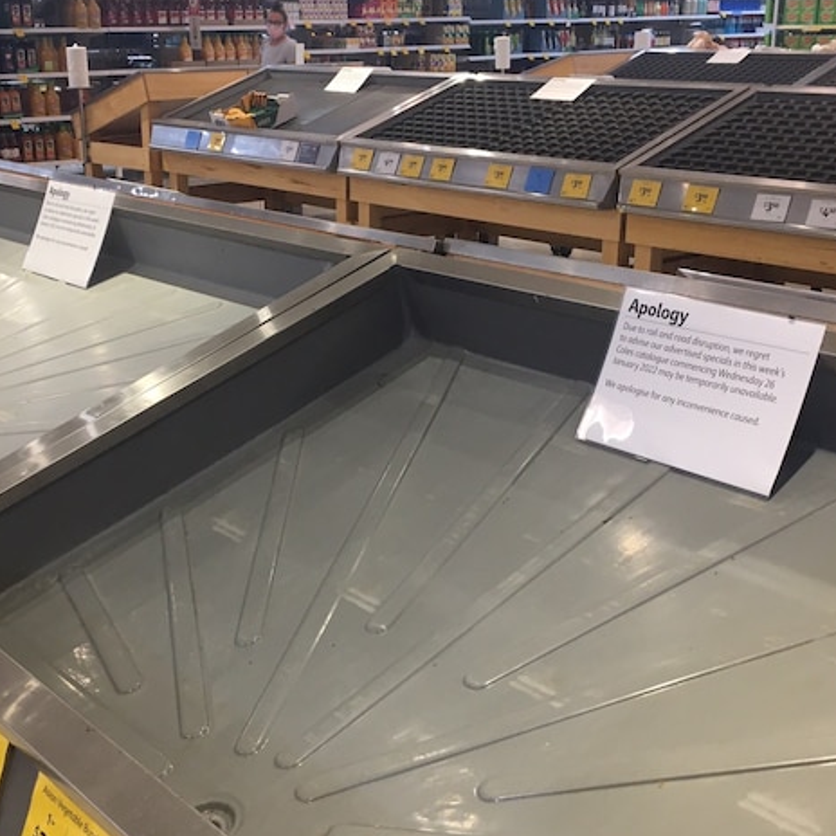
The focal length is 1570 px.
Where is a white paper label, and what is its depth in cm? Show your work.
Location: (703, 388)
Endpoints: (597, 382), (804, 393)
Apparent size = √((804 − 597)² + (393 − 382)²) = 207 px
Actual size ≈ 22.3 cm
Depth = focal length × actual size ÷ apparent size = 1570 × 22.3 ÷ 207 = 169.1 cm
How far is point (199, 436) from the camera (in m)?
1.853
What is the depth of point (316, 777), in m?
1.514
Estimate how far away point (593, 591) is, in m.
1.613
